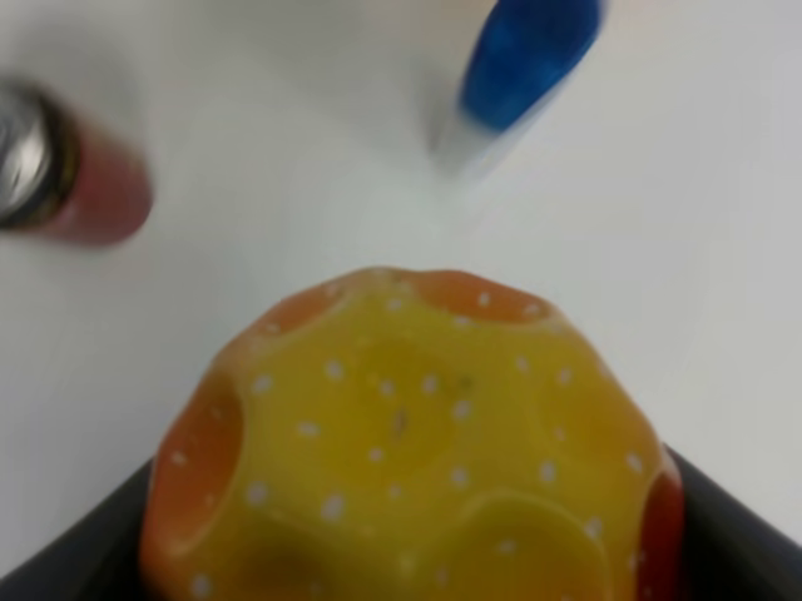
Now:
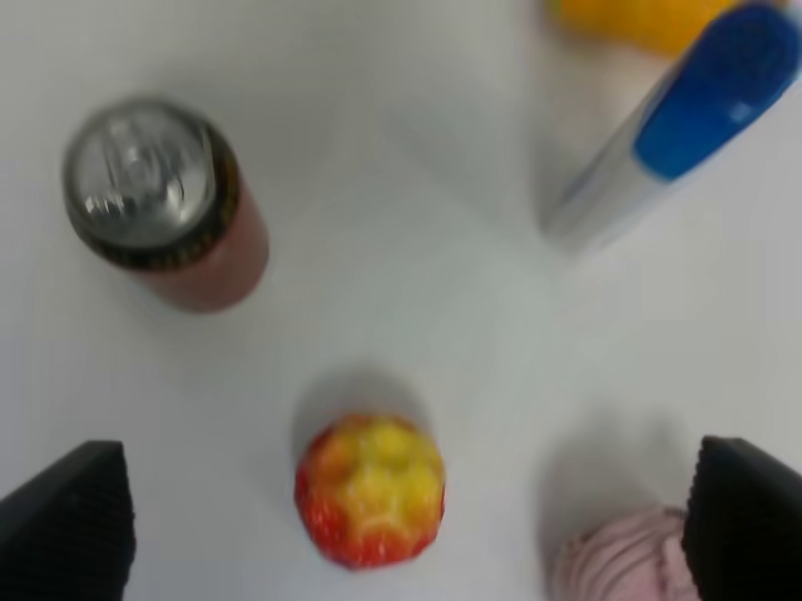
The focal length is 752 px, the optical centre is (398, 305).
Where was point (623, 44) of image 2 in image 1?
out of view
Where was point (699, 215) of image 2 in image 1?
[584, 157]
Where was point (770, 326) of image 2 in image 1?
[647, 264]
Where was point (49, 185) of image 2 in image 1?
out of view
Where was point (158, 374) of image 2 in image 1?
[65, 330]
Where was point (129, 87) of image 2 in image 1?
[16, 44]
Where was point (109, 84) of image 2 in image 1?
out of view
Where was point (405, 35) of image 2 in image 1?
out of view
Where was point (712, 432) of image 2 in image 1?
hidden
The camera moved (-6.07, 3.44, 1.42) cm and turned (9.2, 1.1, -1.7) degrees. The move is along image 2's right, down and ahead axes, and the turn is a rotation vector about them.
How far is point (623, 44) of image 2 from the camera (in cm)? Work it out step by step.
Match in image 1: out of view, so can't triangulate
Estimated depth ≈ 38.2 cm
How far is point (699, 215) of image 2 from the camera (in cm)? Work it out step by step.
Match in image 1: (584, 157)
Lens distortion: small
With the camera's turn undone = (584, 157) rotated by (-9.2, -1.1, 1.7) degrees = (568, 285)
Shift in x = 568 - 699 = -131 px
Pixels from centre = 568 - 398 = 170 px
Depth = (focal length · move right - pixels from centre · move ahead) / shift = (752 · (-6.07) - 170 · 1.42) / (-131) = (-4564.64 - 241.4) / (-131) = -4806.04 / (-131) = 36.7 cm
